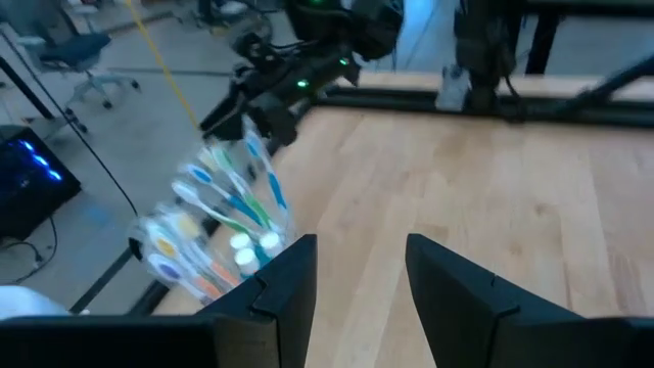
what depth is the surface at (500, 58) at Approximately 1.8 feet.
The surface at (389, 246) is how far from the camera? Approximately 1.5 feet.
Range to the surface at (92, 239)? Approximately 5.8 feet.
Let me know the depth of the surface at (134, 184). Approximately 6.8 feet.
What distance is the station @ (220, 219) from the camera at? Approximately 1.3 feet.
